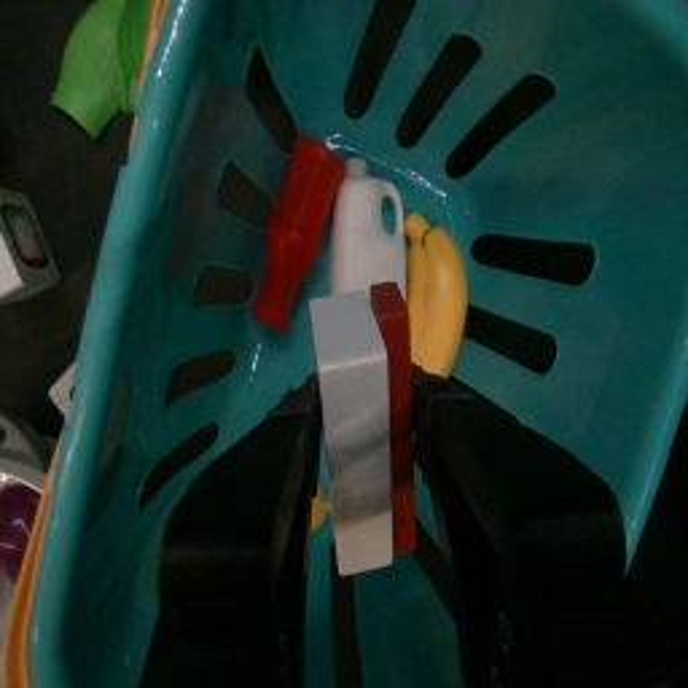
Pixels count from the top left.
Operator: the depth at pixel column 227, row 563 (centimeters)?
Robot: 7.1cm
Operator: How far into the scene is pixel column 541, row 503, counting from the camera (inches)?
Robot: 2.9in
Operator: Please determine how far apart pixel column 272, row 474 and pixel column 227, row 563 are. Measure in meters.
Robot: 0.019m
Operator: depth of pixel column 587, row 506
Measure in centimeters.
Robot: 7.2cm
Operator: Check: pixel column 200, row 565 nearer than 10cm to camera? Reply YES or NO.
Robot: YES
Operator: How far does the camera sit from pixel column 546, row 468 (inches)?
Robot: 3.2in
